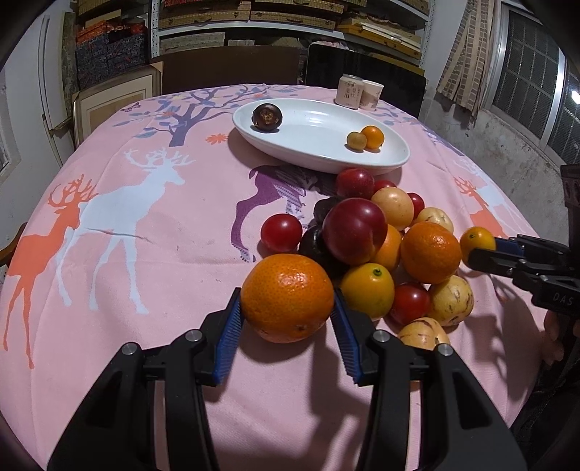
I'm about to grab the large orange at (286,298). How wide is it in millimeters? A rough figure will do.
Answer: 43
